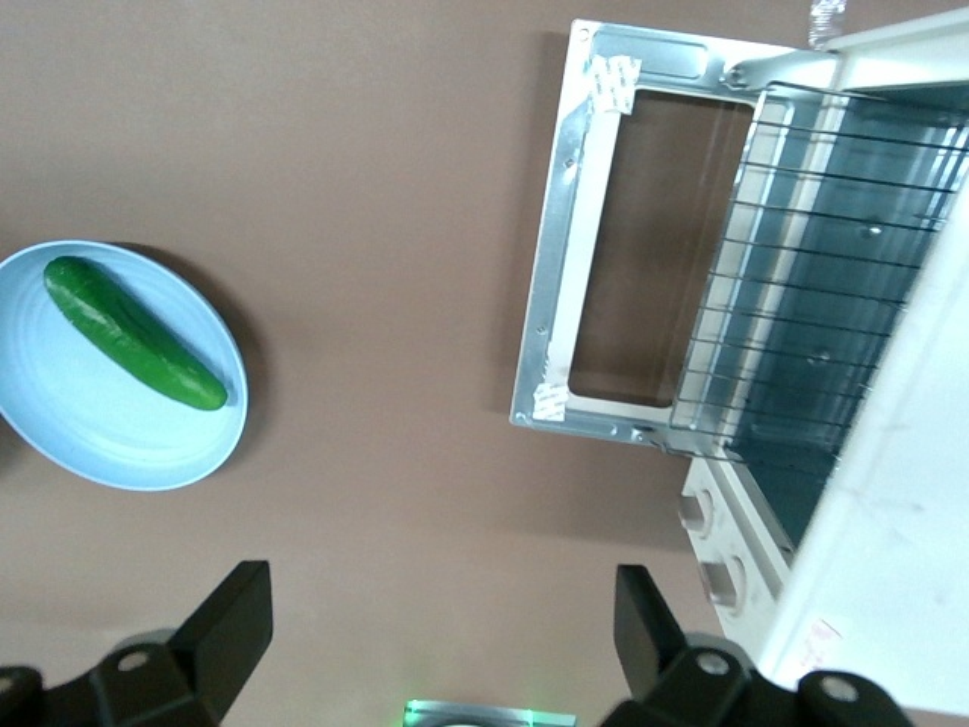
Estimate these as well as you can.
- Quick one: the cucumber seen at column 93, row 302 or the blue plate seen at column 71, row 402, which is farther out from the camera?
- The blue plate
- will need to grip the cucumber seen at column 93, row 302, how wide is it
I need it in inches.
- Approx. 1.8 in
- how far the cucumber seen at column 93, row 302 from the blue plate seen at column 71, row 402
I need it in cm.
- Approx. 12.8 cm
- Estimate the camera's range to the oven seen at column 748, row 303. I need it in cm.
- Approx. 42.1 cm
